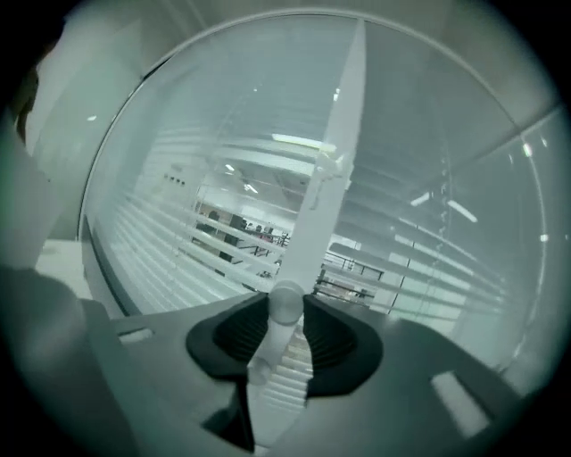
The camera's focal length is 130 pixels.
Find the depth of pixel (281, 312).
10.5cm
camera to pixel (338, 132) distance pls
10.1cm
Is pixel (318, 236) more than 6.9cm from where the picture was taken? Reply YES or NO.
YES
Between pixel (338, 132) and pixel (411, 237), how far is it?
12.4cm
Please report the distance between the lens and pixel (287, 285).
11.0cm
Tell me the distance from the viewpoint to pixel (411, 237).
10.6cm
